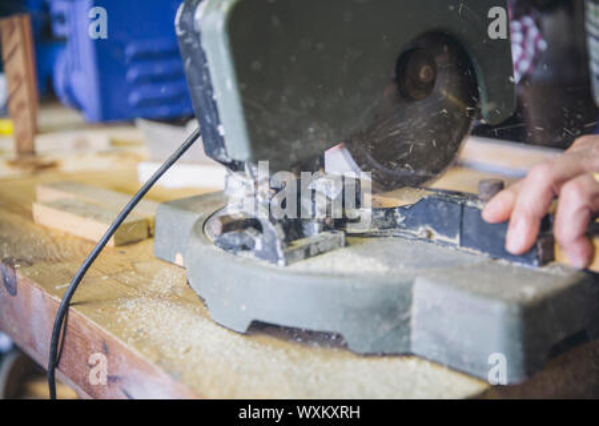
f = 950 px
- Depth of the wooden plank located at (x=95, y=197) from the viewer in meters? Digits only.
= 1.377
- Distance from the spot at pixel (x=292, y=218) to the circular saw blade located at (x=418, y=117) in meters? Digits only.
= 0.193
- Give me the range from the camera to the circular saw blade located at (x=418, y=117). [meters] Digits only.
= 1.024
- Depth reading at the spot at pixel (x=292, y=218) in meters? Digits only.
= 0.941
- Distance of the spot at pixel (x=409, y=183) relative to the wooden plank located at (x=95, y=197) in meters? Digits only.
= 0.520
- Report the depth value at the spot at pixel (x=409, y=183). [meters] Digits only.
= 1.071
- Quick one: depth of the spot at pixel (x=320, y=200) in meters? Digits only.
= 0.965
